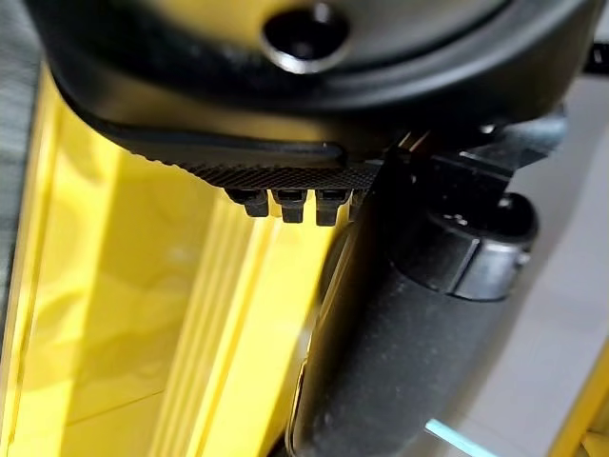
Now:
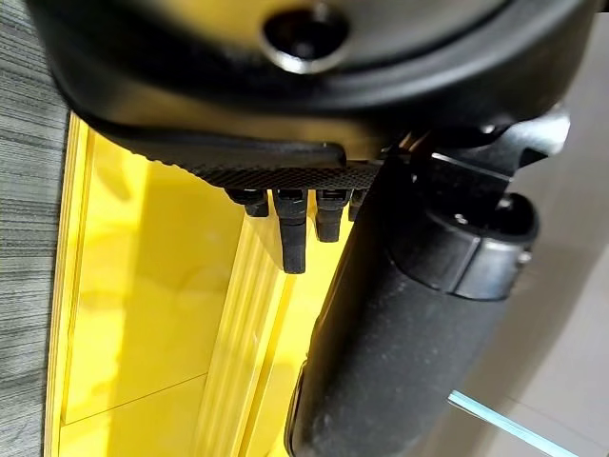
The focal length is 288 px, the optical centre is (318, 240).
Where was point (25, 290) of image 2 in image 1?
out of view
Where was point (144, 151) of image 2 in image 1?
on the gripper
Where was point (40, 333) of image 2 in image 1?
out of view
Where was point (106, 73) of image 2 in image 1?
on the gripper
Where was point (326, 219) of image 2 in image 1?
on the gripper
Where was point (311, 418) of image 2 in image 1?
on the gripper
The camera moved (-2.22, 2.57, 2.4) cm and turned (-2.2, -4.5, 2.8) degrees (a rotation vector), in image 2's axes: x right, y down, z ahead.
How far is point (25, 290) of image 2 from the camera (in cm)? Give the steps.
Match in image 1: out of view, so can't triangulate
Estimated depth ≈ 58.6 cm
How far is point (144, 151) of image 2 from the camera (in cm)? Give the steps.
Match in image 1: it moves with the camera, so can't triangulate
Estimated depth ≈ 6.6 cm
